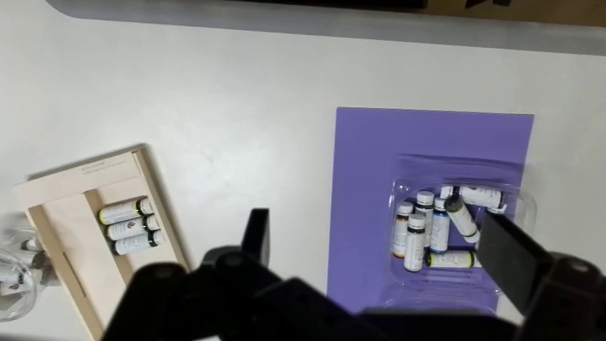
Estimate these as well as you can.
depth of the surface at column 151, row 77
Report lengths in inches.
~20.5 inches

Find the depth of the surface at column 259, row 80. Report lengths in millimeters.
~518 millimeters

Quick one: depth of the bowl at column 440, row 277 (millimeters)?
~578 millimeters

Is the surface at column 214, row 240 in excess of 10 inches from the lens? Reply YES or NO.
YES

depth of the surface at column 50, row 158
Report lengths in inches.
~21.8 inches

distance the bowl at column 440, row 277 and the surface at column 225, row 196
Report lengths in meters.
~0.338 meters

